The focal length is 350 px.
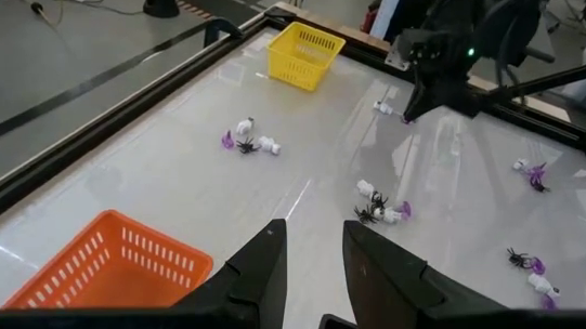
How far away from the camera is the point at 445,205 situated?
1.658 ft

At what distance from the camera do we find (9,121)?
1583 millimetres

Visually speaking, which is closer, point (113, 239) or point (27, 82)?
point (113, 239)

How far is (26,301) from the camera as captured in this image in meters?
0.25

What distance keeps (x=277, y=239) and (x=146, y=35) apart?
8.776 feet

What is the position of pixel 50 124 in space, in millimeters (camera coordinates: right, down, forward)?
(-1150, -187, 1625)

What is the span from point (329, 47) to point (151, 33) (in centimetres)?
213.0

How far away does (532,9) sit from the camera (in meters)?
0.40

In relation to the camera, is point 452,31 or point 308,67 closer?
point 452,31

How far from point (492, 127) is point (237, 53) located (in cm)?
52.5

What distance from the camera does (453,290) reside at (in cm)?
6.4

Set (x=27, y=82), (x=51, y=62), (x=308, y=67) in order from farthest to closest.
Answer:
(x=51, y=62) > (x=27, y=82) > (x=308, y=67)

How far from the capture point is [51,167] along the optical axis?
0.39 meters

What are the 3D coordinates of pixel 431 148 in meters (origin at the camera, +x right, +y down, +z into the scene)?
(0.235, -0.026, 0.601)

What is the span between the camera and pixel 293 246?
39.8 cm

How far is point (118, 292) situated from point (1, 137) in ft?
5.45

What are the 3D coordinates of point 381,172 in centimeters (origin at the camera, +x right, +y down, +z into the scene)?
(13.2, 1.2, 52.5)

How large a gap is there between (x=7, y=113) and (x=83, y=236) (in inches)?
70.96

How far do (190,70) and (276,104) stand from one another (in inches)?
6.14

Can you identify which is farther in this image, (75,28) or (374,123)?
(75,28)

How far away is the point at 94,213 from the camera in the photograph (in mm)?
370

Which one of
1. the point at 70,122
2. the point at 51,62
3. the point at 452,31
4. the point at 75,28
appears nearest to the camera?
the point at 452,31

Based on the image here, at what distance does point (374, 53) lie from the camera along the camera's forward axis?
0.81 meters
